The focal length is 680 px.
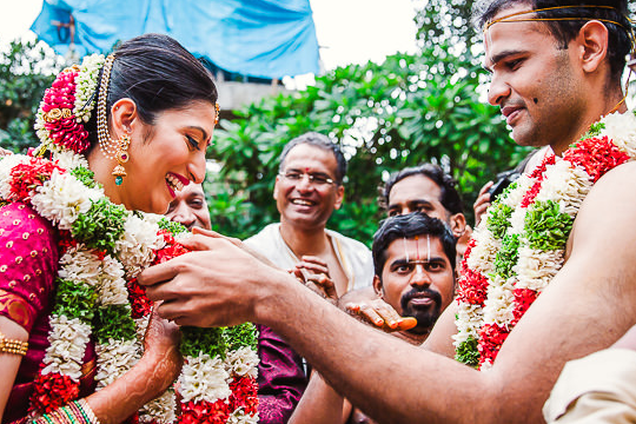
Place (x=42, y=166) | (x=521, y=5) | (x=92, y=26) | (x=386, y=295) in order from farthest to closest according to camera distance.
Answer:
(x=92, y=26)
(x=386, y=295)
(x=521, y=5)
(x=42, y=166)

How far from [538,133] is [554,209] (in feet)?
1.78

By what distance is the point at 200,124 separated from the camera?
2.93m

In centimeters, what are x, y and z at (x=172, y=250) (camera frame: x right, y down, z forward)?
(-57, 15, 264)

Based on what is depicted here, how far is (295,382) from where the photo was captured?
13.8ft

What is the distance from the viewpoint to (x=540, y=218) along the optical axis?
2.67 m

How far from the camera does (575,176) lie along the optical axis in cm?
266

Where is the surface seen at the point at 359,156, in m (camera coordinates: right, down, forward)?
(0.50, -0.68, 8.19)

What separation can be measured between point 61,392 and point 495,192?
12.8ft

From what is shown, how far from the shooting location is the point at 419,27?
39.8 ft

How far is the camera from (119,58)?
2928mm

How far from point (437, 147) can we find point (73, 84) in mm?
5514

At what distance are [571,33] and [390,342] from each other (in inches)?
64.9

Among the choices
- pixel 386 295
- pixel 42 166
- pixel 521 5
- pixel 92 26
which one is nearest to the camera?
pixel 42 166

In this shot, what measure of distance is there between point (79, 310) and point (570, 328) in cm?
166

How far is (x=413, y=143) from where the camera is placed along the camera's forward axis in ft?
25.5

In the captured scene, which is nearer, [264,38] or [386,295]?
[386,295]

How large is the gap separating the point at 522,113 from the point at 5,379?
7.70 ft

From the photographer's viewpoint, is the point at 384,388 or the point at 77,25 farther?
the point at 77,25

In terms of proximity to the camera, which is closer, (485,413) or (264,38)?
(485,413)

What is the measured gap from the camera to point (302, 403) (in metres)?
3.45

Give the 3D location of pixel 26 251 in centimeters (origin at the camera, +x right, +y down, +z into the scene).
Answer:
(-104, 14, 235)

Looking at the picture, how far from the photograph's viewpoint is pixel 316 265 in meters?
4.18
